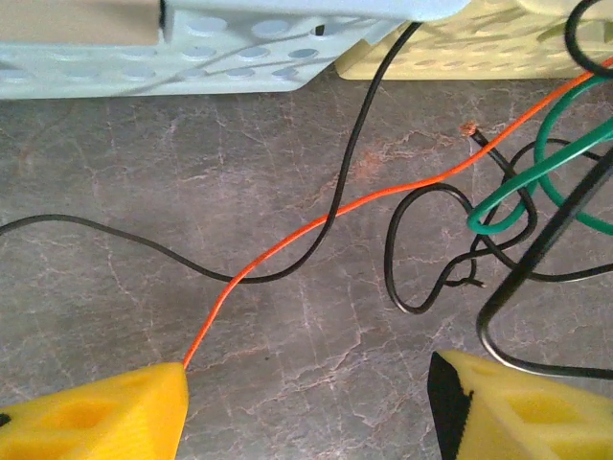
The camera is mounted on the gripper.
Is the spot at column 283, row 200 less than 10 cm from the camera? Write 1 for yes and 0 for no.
0
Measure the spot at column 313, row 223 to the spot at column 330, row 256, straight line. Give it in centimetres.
1.6 cm
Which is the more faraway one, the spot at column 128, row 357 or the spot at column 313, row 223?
the spot at column 313, row 223
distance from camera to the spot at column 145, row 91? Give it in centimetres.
11.8 cm
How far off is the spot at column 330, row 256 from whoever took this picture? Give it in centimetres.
15.5 cm
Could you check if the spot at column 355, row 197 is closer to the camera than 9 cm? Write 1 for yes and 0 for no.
0
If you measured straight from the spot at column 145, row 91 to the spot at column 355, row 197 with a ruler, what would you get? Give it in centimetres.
8.9 cm
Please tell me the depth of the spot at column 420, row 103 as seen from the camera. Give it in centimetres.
17.4 cm
